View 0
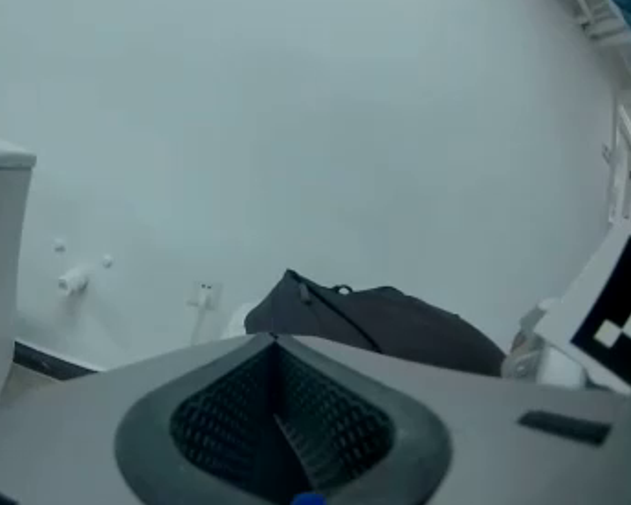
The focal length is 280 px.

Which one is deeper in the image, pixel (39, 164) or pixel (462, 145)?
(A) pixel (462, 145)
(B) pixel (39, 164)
A
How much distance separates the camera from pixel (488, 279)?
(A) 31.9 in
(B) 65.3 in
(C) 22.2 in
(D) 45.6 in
D
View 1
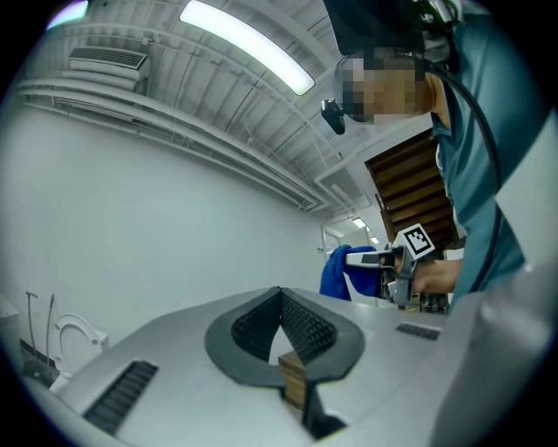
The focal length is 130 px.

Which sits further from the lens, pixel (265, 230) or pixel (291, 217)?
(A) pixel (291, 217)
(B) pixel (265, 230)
A
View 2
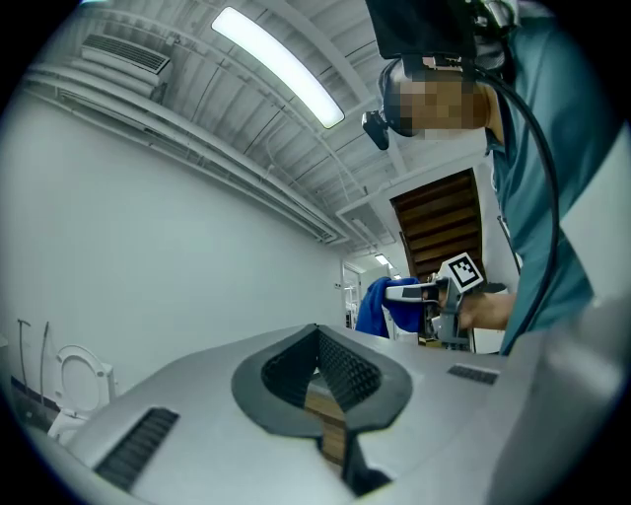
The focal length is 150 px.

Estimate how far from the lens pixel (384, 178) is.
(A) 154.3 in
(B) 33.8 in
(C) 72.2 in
C
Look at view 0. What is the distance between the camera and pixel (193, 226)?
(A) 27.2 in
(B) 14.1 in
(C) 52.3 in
A
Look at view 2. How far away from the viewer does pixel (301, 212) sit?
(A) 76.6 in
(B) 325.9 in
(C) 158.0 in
A
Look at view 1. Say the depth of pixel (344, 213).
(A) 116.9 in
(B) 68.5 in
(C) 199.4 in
A
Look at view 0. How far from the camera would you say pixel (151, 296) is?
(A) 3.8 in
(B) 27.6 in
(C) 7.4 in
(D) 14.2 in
B
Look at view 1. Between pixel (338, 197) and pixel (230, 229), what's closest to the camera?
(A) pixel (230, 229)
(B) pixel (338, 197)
A
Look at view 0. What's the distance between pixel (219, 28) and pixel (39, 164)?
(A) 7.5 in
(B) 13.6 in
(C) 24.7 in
C
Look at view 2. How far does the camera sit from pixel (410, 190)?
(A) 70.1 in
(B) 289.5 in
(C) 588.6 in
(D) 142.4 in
A
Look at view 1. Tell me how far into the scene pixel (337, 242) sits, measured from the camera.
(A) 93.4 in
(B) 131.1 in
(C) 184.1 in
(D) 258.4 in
B
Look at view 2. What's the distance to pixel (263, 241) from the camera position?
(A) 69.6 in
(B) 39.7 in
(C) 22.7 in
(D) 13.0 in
A
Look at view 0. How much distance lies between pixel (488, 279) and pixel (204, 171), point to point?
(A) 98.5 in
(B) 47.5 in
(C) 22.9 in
B
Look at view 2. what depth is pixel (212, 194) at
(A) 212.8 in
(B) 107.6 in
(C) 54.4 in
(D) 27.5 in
C
